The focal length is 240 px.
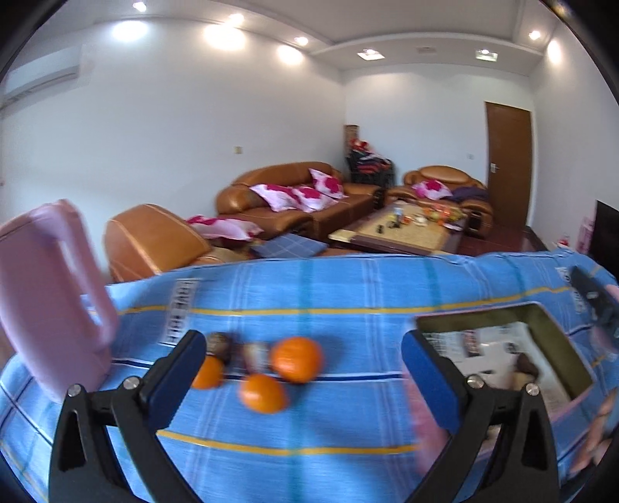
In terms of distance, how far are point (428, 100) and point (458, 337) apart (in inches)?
171.69

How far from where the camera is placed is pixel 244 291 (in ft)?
0.91

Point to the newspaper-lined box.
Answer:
[542, 310]

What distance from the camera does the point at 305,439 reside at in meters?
0.15

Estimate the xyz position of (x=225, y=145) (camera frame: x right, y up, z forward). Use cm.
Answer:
(-82.5, 128.4, 222.0)

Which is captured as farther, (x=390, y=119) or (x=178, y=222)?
(x=390, y=119)

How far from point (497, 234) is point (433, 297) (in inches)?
137.27

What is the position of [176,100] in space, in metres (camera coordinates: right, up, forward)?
(-1.211, 1.584, 1.624)

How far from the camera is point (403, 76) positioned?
2890 millimetres

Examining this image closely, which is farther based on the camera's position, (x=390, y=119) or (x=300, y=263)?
(x=390, y=119)

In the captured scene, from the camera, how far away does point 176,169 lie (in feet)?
6.17

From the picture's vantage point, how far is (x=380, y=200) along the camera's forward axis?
326.1 centimetres

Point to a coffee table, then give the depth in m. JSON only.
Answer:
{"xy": [399, 232], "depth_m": 1.453}

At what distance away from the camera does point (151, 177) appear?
5.602 feet

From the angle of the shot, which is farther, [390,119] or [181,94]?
[390,119]

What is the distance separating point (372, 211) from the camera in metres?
3.04

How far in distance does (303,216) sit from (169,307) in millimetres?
1809

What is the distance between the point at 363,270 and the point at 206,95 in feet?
8.51

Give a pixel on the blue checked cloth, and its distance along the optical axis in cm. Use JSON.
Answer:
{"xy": [310, 286], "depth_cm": 27.3}

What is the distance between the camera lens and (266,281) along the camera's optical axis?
282mm

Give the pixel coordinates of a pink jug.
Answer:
(50,298)
